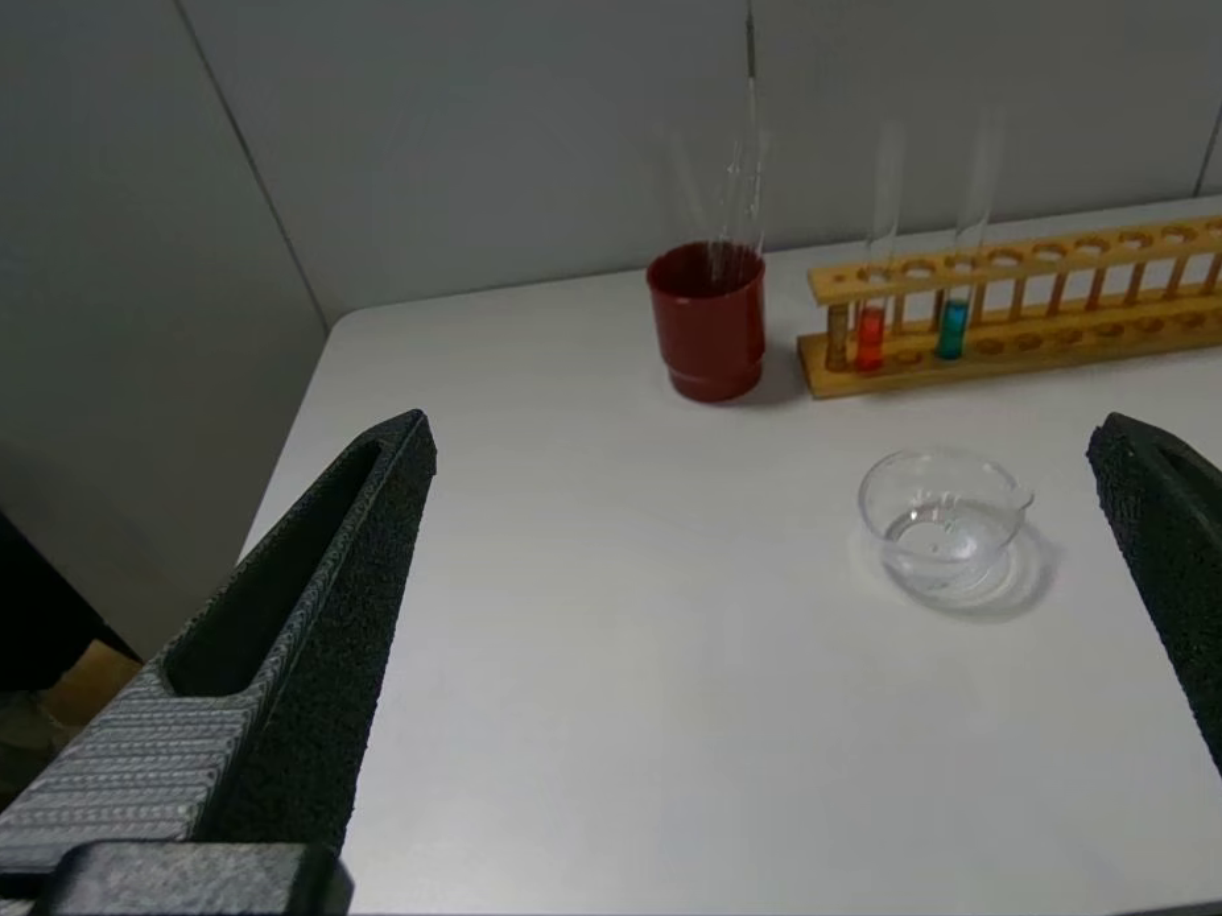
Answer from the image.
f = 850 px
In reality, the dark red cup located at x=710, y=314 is 7.2 cm wide.
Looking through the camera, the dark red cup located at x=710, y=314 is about 55.6 cm away.
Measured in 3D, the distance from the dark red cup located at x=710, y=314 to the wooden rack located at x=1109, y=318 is 28.7 cm.
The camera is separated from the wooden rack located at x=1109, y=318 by 60.1 cm.
